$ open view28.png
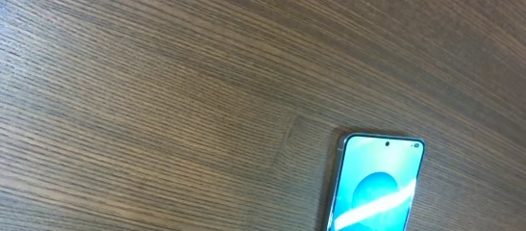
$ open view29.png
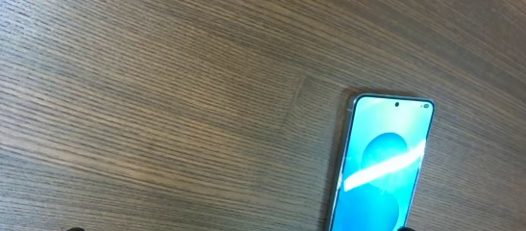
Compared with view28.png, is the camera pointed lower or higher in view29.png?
Lower

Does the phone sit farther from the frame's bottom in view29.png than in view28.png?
Yes

